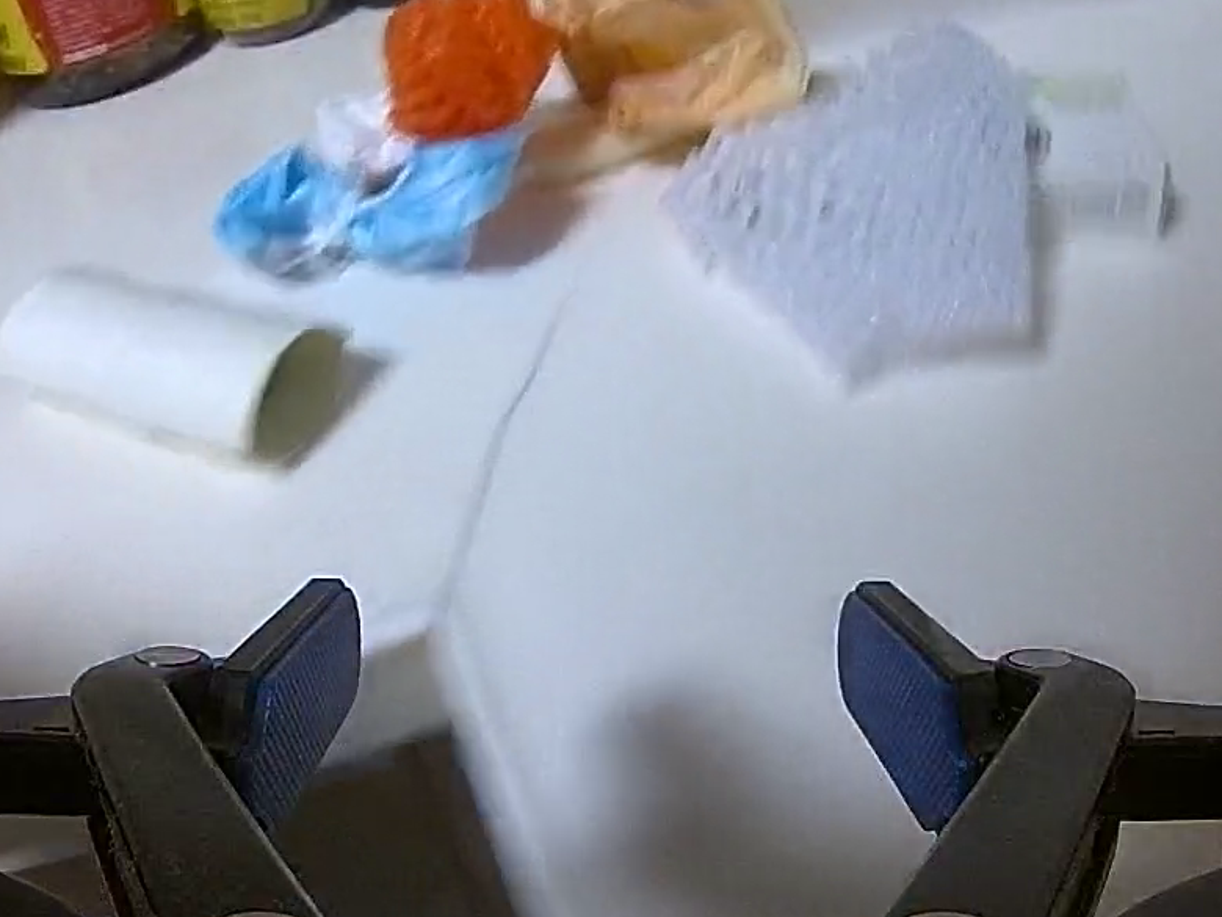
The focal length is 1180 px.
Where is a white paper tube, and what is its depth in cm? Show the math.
Pixel: (152, 359)
Edges: (149, 434), (186, 293)
Apparent size = √((186 − 149)² + (434 − 293)²) = 146 px
Actual size ≈ 4.1 cm
Depth = focal length × actual size / apparent size = 1180 × 4.1 / 146 = 33.1 cm
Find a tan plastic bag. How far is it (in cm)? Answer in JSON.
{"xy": [683, 41], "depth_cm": 36.2}
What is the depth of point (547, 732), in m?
0.230
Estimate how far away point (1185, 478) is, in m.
0.260
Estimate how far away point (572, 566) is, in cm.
26.6
